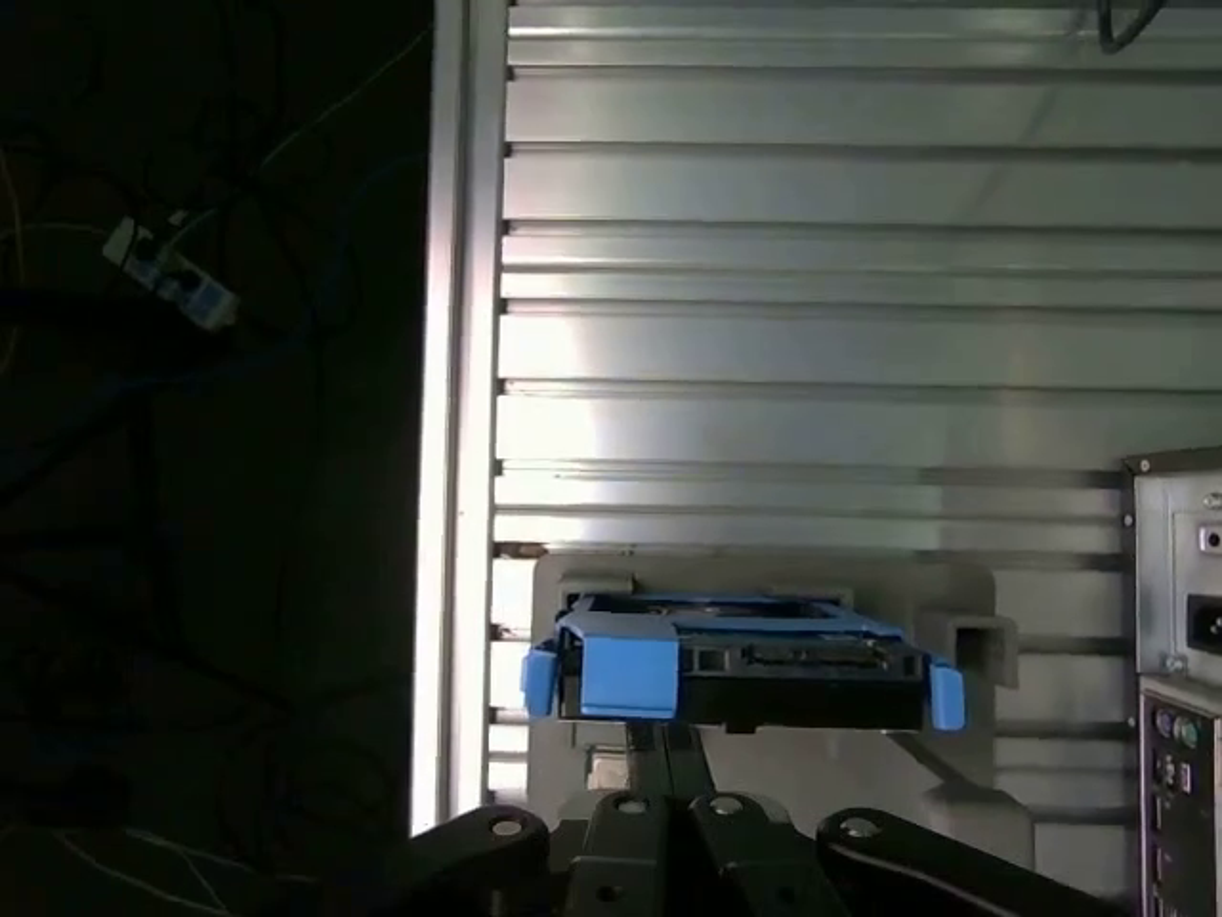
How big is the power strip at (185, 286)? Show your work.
Real span ≈ 24.2 cm
Edges: (111, 234), (234, 321)
Span in pixels = sqrt((234 - 111)^2 + (321 - 234)^2) = 151 px
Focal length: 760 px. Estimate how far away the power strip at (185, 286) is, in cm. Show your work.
Distance = focal length * real span / span in pixels = 760 * 24.2 / 151 = 121.8 cm
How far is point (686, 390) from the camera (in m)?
0.37
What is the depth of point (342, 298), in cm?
120.3
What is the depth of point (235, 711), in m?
1.18
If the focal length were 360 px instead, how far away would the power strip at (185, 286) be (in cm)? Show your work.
Distance = focal length * real span / span in pixels = 360 * 24.2 / 151 = 57.7 cm
